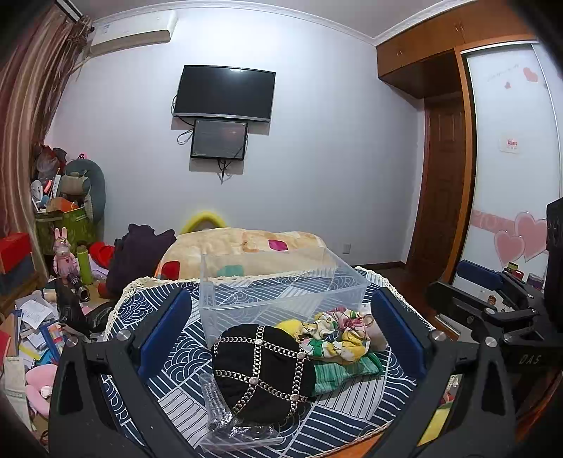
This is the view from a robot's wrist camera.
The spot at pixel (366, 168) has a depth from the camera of 188 cm.
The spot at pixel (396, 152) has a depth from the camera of 193 cm.
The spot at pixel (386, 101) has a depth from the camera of 176 cm.
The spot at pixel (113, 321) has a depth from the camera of 27 cm.
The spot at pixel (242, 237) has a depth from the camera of 92 cm.
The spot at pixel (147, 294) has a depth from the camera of 35 cm.
